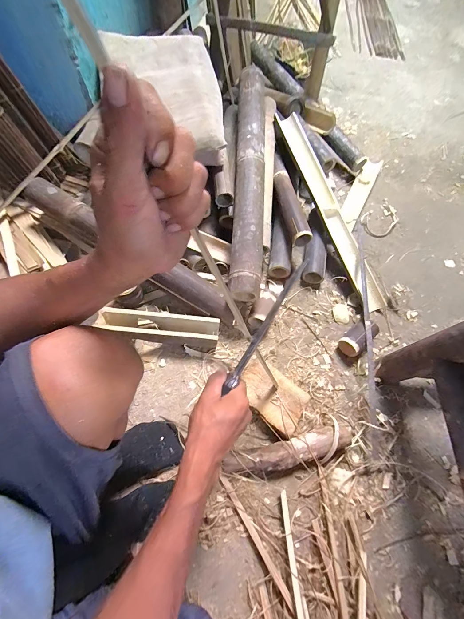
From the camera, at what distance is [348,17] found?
1.567 m

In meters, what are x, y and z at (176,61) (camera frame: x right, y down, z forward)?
(-0.144, -0.644, 0.711)

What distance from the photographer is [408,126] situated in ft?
3.915

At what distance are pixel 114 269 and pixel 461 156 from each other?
152.4 cm

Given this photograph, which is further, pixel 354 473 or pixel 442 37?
pixel 442 37

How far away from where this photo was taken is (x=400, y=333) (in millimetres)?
784

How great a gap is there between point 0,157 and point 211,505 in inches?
39.37

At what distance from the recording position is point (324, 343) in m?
0.762

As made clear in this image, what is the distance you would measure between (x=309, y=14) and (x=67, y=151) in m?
2.030

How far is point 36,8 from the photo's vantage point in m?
0.684

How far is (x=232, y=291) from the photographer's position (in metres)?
0.668

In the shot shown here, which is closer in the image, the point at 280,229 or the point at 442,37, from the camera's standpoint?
the point at 280,229

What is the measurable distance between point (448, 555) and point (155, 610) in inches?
25.43

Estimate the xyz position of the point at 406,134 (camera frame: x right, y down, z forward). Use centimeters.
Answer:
(74.8, -74.8, 116.6)

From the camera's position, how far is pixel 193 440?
1.101 ft

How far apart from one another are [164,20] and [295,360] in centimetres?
124.9

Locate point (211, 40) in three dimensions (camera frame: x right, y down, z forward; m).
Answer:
(-0.074, -0.970, 0.983)

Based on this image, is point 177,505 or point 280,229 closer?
point 177,505

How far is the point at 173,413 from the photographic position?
661 mm

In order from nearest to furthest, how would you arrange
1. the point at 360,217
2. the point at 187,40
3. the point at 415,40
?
the point at 187,40 < the point at 360,217 < the point at 415,40

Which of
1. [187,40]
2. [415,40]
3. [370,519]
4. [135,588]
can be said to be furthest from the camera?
[415,40]

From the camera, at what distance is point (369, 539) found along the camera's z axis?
0.573 meters

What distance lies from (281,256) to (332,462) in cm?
54.4
